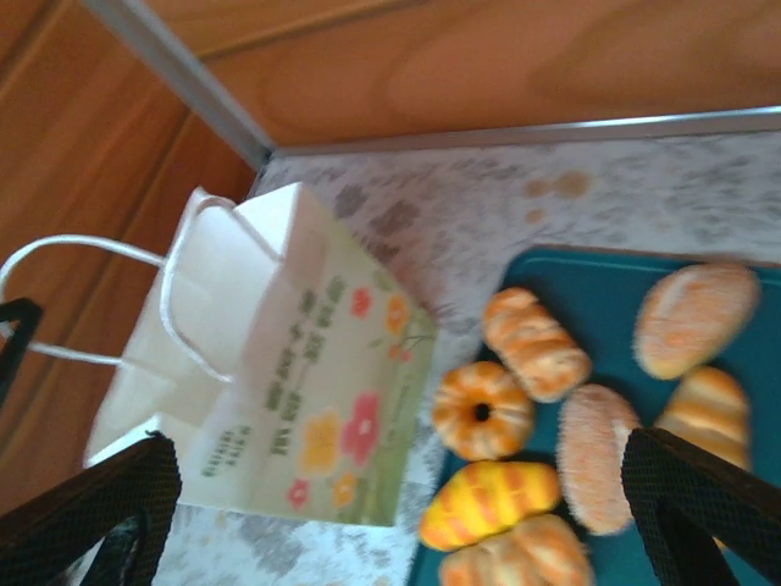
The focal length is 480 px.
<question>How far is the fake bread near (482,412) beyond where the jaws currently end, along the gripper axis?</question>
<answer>About 26.6 cm, forward only.</answer>
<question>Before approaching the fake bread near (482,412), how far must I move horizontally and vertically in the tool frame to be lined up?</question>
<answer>Go 7.9 cm right and 21.4 cm down.</answer>
